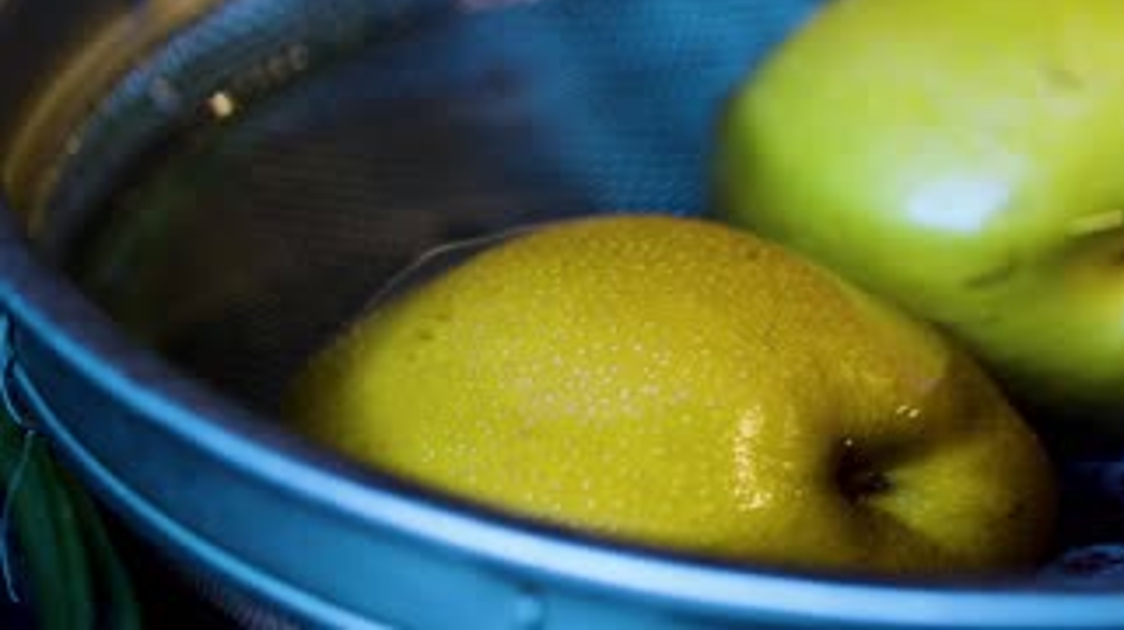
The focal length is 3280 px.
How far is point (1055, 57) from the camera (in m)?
0.361
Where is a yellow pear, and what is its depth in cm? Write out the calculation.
Location: (688, 407)
Endpoints: (323, 351), (1052, 477)
Size in pixels = √((1052 − 323)² + (477 − 351)²) = 740 px
Actual size ≈ 7.0 cm
Distance from the camera = focal length × actual size ÷ size in pixels = 3280 × 7.0 ÷ 740 = 31.0 cm
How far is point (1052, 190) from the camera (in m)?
0.352
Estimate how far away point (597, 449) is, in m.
0.295
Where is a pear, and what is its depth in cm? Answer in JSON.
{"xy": [1062, 152], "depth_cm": 35.3}
